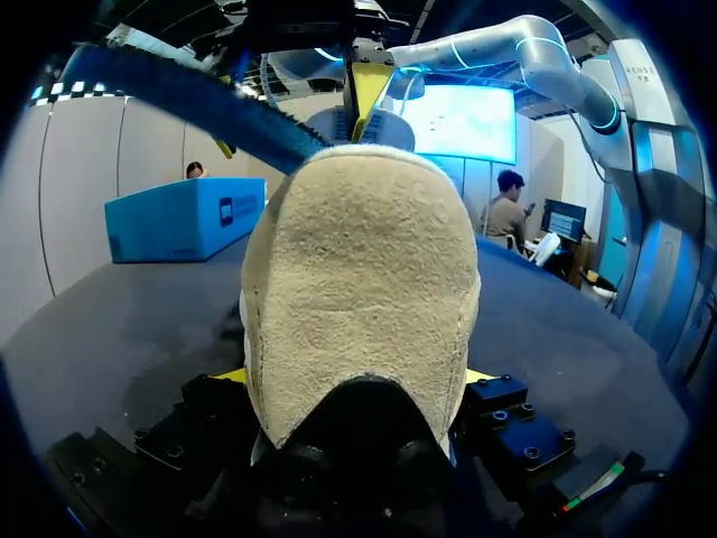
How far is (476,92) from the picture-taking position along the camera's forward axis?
4.175 feet

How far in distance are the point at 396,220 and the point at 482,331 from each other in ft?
0.61

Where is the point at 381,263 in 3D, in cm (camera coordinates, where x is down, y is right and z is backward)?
(-0.2, 0.6, -5.4)

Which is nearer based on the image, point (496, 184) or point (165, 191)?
point (165, 191)

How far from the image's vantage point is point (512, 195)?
1.54 m

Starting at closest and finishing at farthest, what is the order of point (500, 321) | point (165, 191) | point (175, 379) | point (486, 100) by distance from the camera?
1. point (175, 379)
2. point (500, 321)
3. point (165, 191)
4. point (486, 100)

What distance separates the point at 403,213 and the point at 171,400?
166mm

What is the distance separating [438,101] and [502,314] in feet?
6.56

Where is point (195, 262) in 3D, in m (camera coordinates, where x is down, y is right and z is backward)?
(-0.020, -0.275, -0.338)

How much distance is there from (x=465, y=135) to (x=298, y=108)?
1733 millimetres

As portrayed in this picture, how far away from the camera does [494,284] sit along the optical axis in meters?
0.29

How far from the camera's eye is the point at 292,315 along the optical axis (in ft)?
0.17

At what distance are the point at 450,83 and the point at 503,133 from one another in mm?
603

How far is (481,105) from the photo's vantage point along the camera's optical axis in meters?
1.31

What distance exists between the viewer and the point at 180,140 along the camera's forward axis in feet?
5.35

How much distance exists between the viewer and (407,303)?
5.4cm

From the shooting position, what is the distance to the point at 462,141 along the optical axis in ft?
4.99

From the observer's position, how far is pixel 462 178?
194.7cm

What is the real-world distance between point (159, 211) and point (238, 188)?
0.20 m

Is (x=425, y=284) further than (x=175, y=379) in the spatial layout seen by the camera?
No

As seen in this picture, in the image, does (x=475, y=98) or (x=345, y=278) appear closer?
(x=345, y=278)

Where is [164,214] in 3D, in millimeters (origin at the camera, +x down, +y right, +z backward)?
(-103, -332, -299)

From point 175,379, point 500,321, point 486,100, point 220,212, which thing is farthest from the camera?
point 486,100
